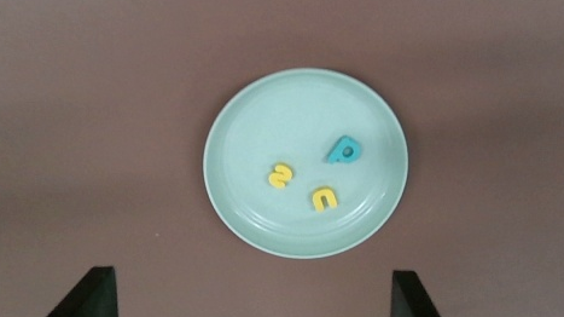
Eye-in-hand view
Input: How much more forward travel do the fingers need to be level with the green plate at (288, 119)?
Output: 301mm
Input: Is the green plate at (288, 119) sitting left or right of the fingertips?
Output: right
